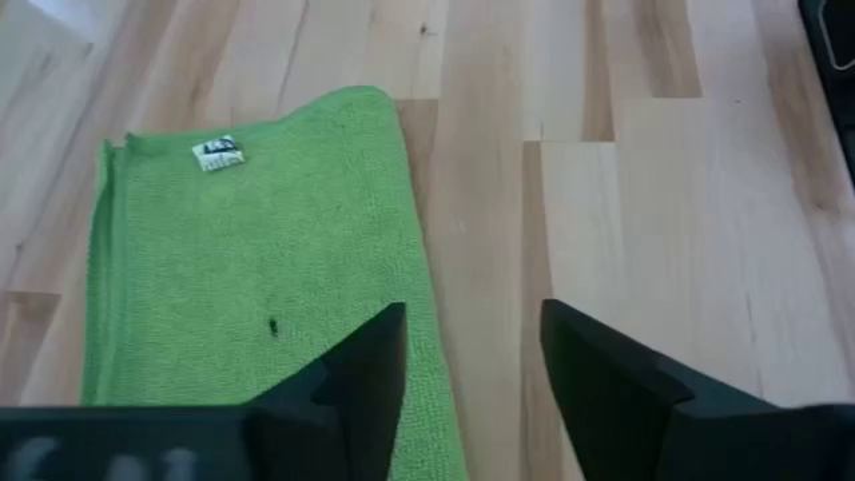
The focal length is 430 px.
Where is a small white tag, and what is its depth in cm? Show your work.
Pixel: (218, 154)
Edge pixels: (198, 161), (236, 148)
Size in pixels = √((236 - 198)² + (161 - 148)²) = 40 px
Real size ≈ 1.9 cm
Distance = focal length × real size / size in pixels = 430 × 1.9 / 40 = 20.4 cm
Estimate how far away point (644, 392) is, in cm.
6.2
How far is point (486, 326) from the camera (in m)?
0.179
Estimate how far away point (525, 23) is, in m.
0.237
